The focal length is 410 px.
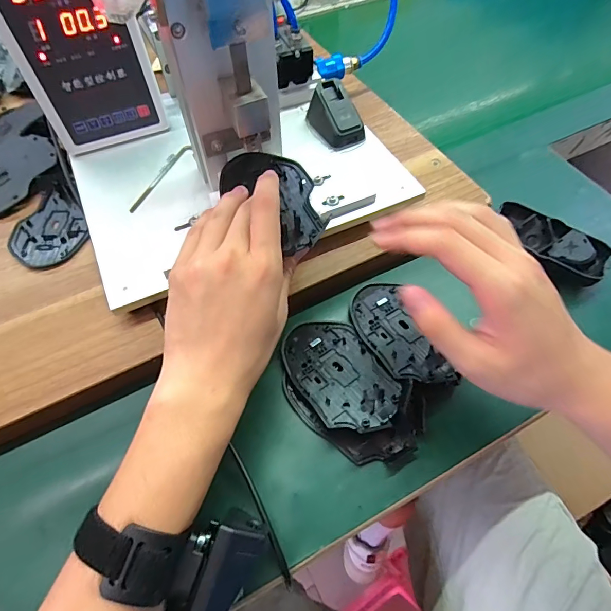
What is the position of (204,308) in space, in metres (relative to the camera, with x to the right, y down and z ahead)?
(-0.063, 0.002, 0.256)

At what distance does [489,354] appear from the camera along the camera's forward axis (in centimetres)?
23.9

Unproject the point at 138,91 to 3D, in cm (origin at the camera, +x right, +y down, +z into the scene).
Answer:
(-16.5, -21.2, 40.5)

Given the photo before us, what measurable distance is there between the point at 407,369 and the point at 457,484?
0.21m

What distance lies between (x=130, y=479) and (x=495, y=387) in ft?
0.72

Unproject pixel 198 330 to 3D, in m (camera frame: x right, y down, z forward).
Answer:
(-0.067, 0.016, 0.257)

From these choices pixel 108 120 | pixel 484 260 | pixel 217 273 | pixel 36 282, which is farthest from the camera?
pixel 108 120

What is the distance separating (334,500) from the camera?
0.983 ft

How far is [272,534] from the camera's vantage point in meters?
0.28

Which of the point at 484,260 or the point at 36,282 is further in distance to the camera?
the point at 36,282

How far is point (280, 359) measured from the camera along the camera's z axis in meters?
0.35

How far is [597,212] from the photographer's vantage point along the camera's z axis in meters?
0.44

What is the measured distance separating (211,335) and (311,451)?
0.13m

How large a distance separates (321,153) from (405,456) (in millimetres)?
300

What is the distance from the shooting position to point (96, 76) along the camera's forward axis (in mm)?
381

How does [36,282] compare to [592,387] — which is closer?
[592,387]

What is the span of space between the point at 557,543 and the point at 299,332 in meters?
0.33

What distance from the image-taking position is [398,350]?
33.8 centimetres

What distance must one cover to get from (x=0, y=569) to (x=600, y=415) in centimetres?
40.0

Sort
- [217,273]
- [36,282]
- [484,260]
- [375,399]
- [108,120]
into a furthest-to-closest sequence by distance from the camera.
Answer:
[108,120] > [36,282] > [375,399] > [217,273] > [484,260]

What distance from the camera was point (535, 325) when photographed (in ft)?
0.75

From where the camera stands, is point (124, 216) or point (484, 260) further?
point (124, 216)

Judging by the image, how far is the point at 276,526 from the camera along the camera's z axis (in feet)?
0.95
